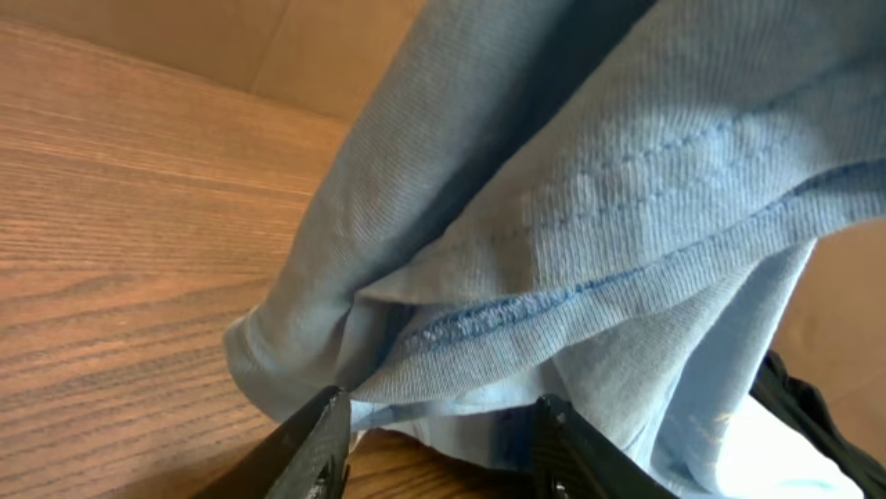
How far away from the fingertips is the blue cloth at (611, 153)?
Answer:
6.2 centimeters
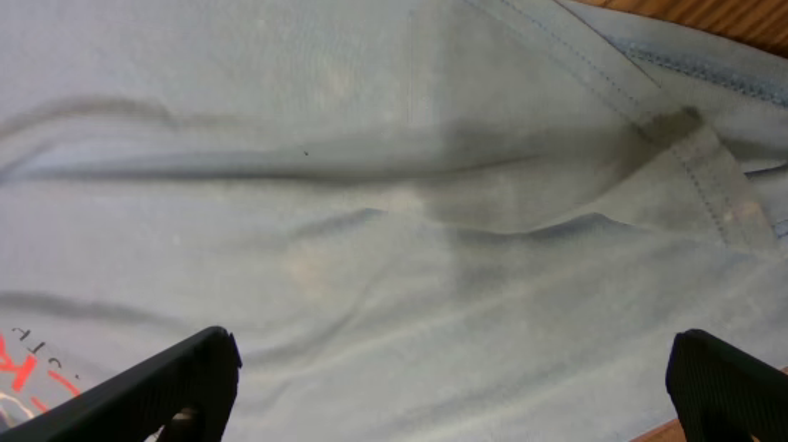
How far away from the fingertips is the grey cloth at (436, 173)?
Answer:
10.7 centimeters
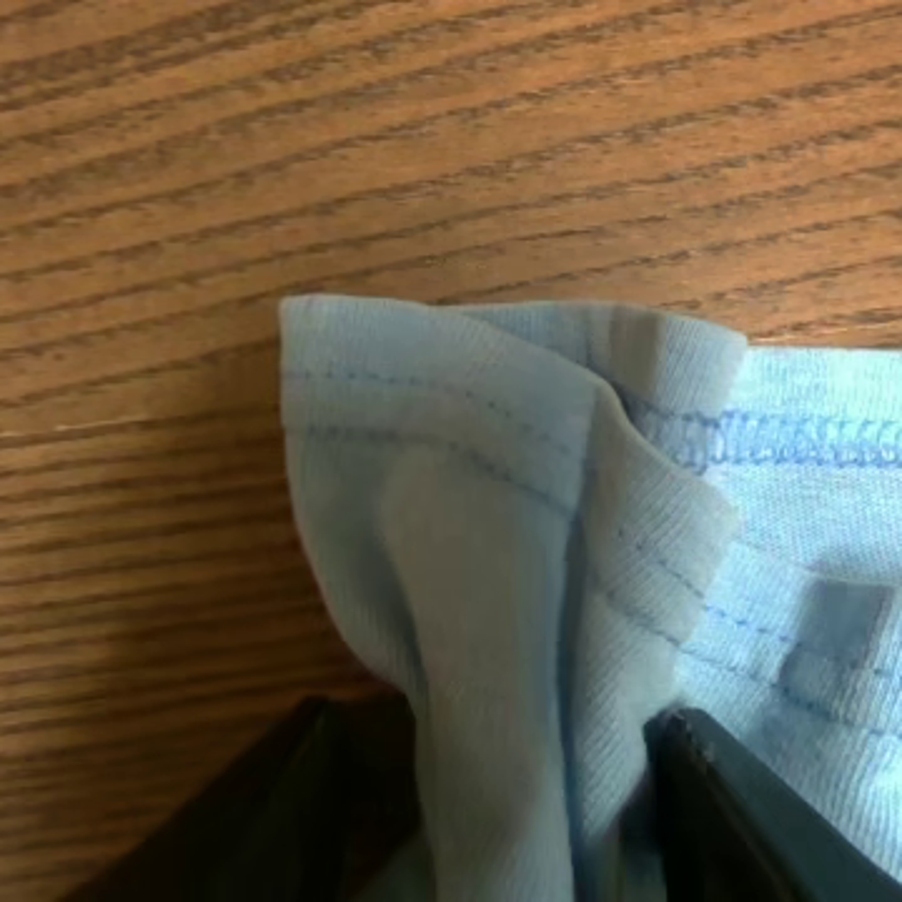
How far away from the fingertips is the cloth at (642, 514)?
Answer:
3.1 centimeters
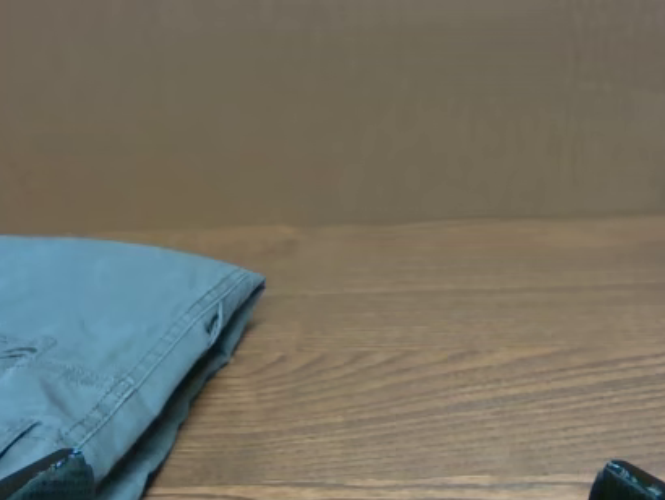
How far away from the fingertips is the blue cloth at (21, 348)?
Answer:
28.1 centimeters
